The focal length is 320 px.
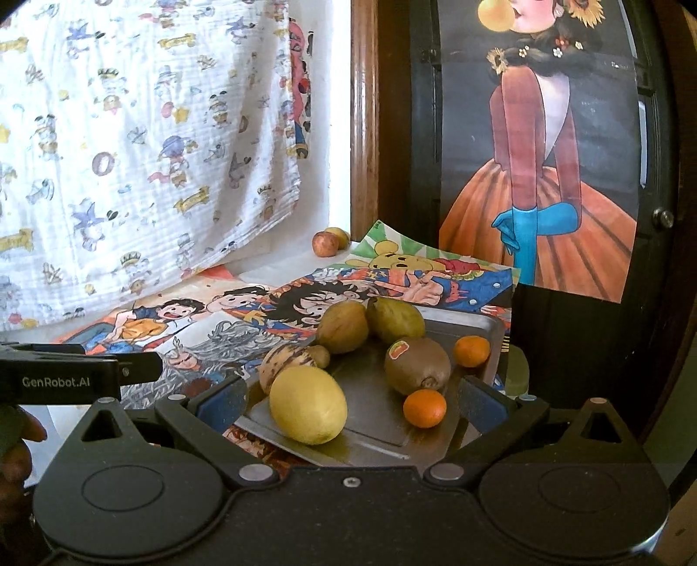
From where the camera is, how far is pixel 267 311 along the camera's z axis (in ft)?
1.522

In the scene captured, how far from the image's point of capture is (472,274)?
0.501 metres

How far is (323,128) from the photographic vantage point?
0.754 m

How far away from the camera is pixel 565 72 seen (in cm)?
57.7

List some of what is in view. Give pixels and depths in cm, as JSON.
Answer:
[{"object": "yellow lemon", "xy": [308, 405], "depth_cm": 21.1}, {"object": "sticker", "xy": [399, 350], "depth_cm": 27.6}, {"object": "small orange", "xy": [424, 408], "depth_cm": 23.3}, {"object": "metal tray", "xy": [440, 322], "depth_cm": 42.3}, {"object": "striped pale fruit", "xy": [285, 361], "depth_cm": 25.8}]

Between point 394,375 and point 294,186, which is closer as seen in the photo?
point 394,375

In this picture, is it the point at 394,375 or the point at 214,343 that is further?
the point at 214,343

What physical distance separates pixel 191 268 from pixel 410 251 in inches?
19.19

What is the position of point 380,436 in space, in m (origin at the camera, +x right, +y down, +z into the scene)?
(0.022, 0.105, 0.235)

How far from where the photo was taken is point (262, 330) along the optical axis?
1.321 feet

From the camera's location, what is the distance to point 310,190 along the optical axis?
0.772 meters

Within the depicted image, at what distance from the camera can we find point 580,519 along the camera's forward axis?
0.035 m

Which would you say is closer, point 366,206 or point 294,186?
point 294,186

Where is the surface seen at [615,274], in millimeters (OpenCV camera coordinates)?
(743, -71, 695)

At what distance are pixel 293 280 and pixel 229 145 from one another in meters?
0.280

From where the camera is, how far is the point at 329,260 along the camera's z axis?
736mm

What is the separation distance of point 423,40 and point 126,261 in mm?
981

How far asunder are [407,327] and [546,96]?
31.72 inches
